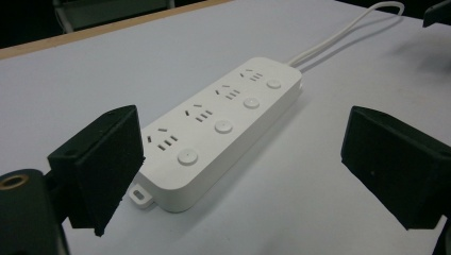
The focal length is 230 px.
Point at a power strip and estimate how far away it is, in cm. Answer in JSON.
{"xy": [199, 137], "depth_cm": 18.7}
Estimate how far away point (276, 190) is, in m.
0.188
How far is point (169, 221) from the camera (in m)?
0.168
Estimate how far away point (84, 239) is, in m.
0.159
